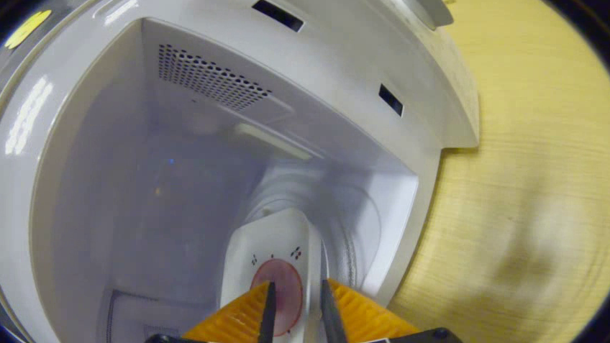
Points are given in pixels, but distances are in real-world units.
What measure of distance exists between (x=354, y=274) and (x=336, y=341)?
8.4 centimetres

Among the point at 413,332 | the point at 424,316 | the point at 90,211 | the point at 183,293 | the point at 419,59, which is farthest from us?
the point at 183,293

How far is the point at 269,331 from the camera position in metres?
0.075

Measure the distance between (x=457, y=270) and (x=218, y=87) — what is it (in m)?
0.207

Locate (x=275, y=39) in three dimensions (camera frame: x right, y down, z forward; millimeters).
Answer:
(-10, -60, 77)

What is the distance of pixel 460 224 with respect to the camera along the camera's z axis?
0.477 feet

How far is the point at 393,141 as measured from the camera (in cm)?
12.4

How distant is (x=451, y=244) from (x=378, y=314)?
3.91 inches

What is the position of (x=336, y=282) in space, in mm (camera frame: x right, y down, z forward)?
(21, 78, 127)

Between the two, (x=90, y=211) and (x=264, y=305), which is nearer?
(x=264, y=305)

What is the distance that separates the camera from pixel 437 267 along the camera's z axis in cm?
14.3

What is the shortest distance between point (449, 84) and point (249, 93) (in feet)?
0.354

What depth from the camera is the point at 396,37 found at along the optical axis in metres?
0.081

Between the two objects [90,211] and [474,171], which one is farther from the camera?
[90,211]

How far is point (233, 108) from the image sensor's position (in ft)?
0.427

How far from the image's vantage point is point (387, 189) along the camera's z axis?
0.161 meters

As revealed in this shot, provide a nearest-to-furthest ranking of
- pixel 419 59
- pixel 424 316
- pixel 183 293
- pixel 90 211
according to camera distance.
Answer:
pixel 419 59, pixel 424 316, pixel 90 211, pixel 183 293

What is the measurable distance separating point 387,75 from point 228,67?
8.2 centimetres

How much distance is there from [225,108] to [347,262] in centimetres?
14.9

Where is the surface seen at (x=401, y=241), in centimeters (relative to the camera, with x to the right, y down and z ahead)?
(6.5, 5.2, 13.9)

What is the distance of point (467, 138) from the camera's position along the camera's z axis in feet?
0.447

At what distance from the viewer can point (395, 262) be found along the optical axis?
0.138 meters

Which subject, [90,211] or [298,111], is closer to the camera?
[298,111]
